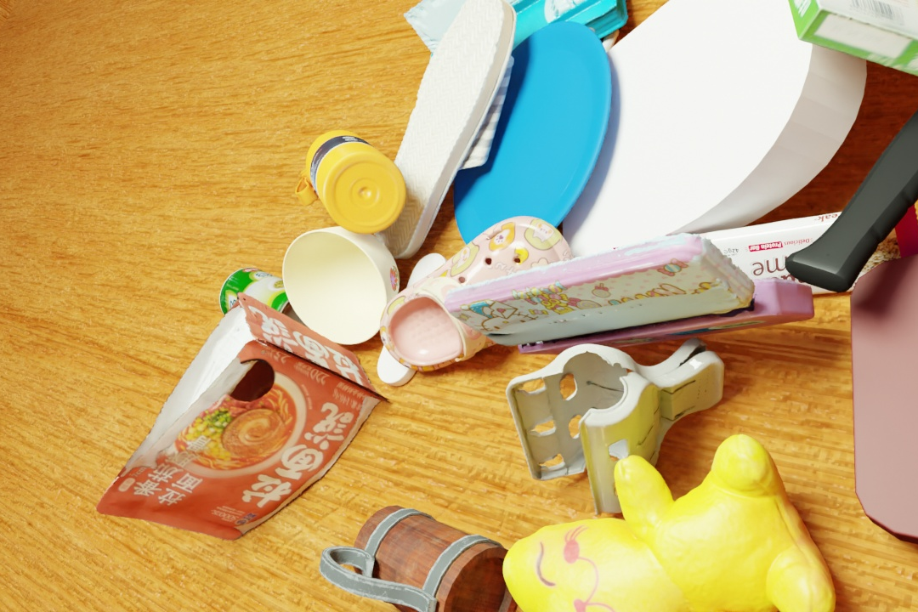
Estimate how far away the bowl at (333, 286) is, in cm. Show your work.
Edges: (341, 227), (341, 344)
Actual size across the view ≈ 11.7 cm
Size in the image = 344 - 227 = 117 px
Focal length ≈ 780 px
Distance from the camera = focal length × actual size / size in the image = 780 × 11.7 / 117 = 78.0 cm
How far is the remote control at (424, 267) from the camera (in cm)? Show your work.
Edges: (428, 253), (392, 386)
Actual size across the view ≈ 13.3 cm
Size in the image = √((428 - 392)² + (386 - 253)²) = 138 px
Distance from the camera = focal length × actual size / size in the image = 780 × 13.3 / 138 = 75.2 cm
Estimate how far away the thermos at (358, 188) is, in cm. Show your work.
Edges: (306, 154), (401, 211)
Actual size across the view ≈ 11.4 cm
Size in the image = √((401 - 306)² + (211 - 154)²) = 111 px
Distance from the camera = focal length × actual size / size in the image = 780 × 11.4 / 111 = 80.1 cm
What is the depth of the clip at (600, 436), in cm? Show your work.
Edges: (505, 392), (722, 392)
Actual size across the view ≈ 14.6 cm
Size in the image = 722 - 505 = 217 px
Distance from the camera = focal length × actual size / size in the image = 780 × 14.6 / 217 = 52.5 cm
